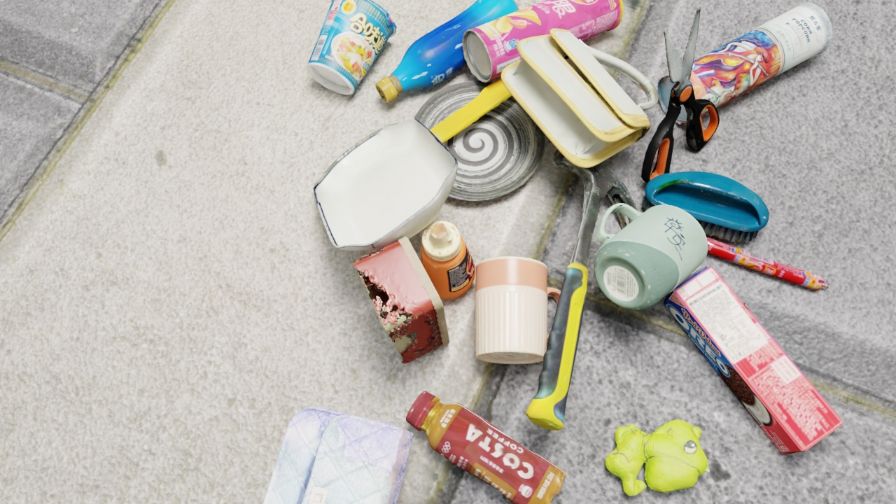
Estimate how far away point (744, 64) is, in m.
0.79
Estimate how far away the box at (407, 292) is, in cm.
68.8
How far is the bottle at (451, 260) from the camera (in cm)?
71.7
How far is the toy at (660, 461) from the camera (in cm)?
68.2
